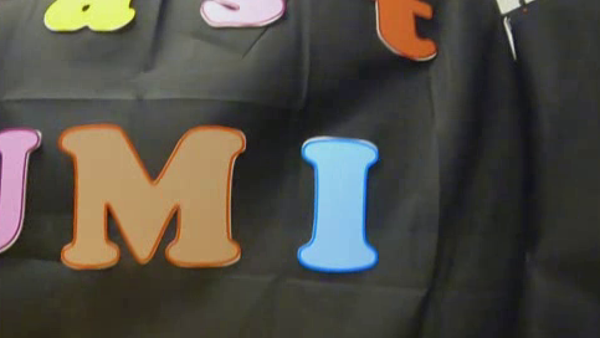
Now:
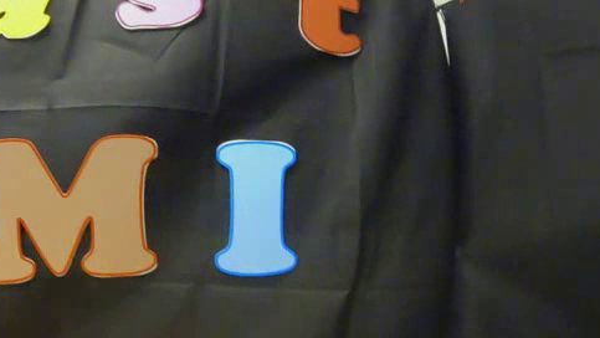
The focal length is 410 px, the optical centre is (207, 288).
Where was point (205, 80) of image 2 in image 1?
[291, 78]
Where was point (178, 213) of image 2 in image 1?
[261, 206]
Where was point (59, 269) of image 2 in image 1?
[143, 255]
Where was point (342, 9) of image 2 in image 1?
[416, 14]
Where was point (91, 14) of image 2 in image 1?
[175, 10]
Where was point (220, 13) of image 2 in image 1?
[301, 14]
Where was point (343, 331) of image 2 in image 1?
[418, 329]
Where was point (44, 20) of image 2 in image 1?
[129, 14]
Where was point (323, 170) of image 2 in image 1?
[404, 170]
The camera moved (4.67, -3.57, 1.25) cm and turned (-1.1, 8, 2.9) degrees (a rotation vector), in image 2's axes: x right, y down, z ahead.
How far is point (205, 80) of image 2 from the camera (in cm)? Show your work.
Match in image 1: (291, 78)
Lens distortion: too large to triangulate
Depth ≈ 69.4 cm
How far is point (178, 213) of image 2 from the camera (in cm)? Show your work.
Match in image 1: (261, 206)
Lens distortion: too large to triangulate
Depth ≈ 73.2 cm
